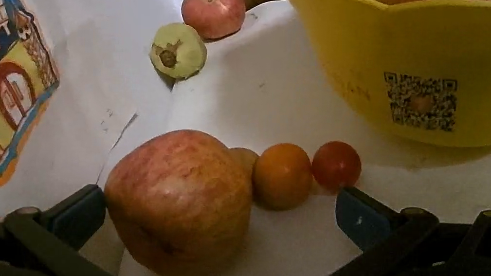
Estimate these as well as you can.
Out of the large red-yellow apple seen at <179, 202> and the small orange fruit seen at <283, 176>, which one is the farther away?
small orange fruit
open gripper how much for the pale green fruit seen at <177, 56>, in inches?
2
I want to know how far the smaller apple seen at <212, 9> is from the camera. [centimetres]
36
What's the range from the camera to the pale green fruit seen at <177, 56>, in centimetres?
31
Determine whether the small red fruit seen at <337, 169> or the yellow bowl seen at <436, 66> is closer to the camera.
yellow bowl
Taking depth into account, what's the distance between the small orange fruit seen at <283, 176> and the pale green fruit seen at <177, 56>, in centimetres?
18
